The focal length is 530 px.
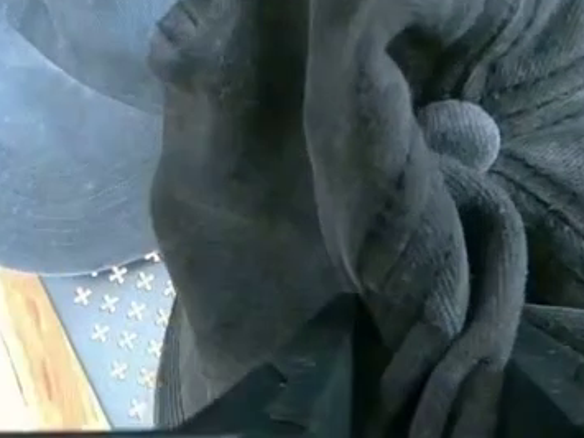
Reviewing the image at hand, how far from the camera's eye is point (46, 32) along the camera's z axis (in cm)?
16.5

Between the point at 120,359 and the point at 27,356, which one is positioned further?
the point at 27,356

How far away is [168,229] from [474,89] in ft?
0.222

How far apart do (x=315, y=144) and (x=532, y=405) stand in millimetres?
50

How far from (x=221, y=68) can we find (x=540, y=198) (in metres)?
0.064

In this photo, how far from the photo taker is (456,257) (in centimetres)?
7.6

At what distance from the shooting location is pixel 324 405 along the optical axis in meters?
0.064

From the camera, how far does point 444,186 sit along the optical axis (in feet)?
0.266

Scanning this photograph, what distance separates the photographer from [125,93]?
166 mm

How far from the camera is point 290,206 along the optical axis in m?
0.102

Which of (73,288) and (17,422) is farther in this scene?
(17,422)

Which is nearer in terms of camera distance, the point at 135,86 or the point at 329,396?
the point at 329,396

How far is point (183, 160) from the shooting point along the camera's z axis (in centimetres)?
11.0

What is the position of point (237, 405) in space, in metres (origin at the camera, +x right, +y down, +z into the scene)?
(-0.006, 0.022, 0.063)

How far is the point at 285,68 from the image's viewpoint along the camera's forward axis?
0.098 m

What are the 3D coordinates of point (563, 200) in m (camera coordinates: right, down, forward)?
(0.051, -0.004, 0.095)

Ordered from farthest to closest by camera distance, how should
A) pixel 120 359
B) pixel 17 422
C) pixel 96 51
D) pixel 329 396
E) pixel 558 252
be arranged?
pixel 17 422
pixel 120 359
pixel 96 51
pixel 558 252
pixel 329 396

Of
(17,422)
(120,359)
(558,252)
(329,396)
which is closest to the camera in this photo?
(329,396)

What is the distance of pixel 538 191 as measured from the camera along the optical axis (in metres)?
0.096

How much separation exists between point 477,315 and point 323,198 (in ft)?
0.101

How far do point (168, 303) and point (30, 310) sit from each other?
206 millimetres

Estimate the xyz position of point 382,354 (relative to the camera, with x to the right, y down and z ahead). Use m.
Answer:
(0.014, 0.021, 0.082)
